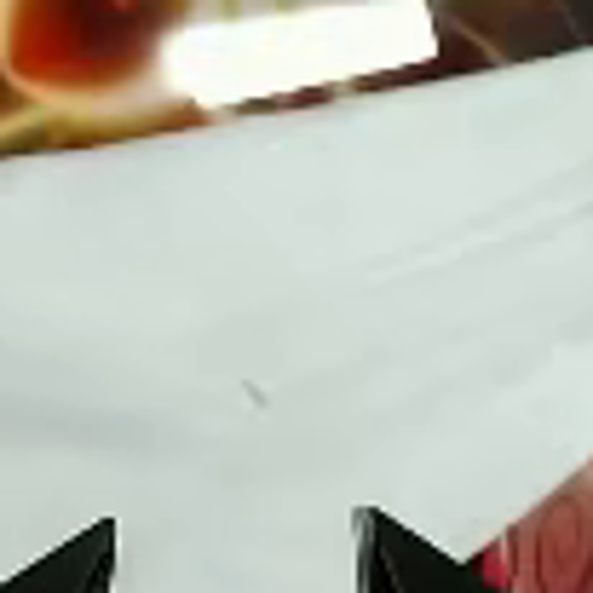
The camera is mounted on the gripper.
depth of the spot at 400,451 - 49.6cm
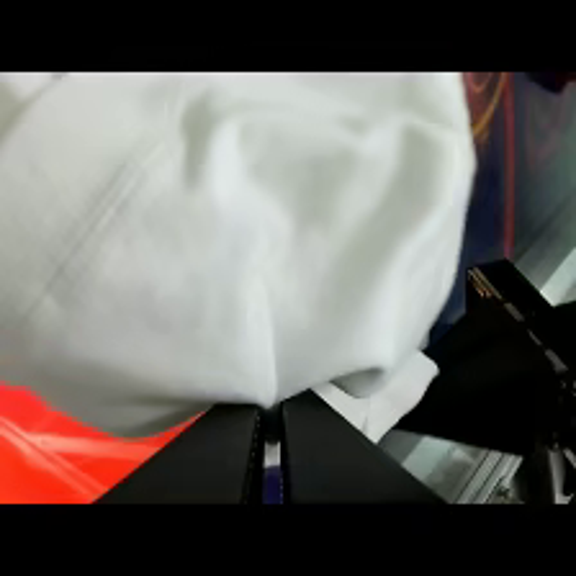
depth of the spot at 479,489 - 51.0cm
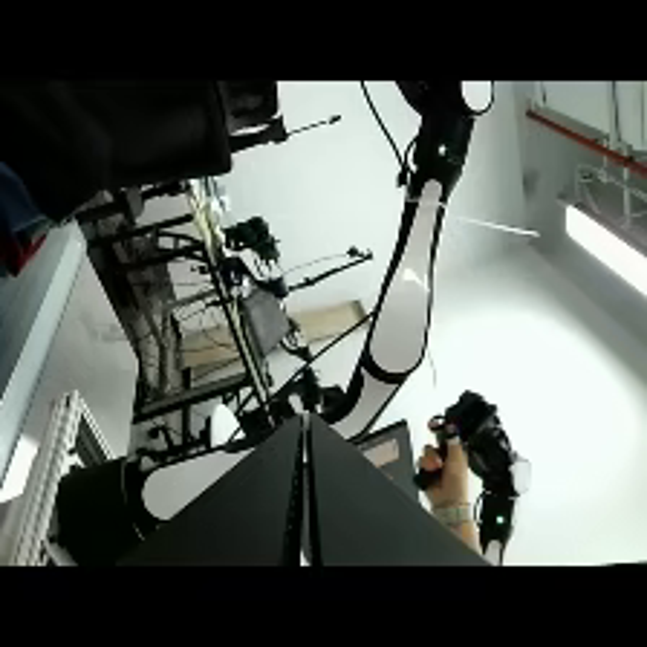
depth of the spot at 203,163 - 170.4cm
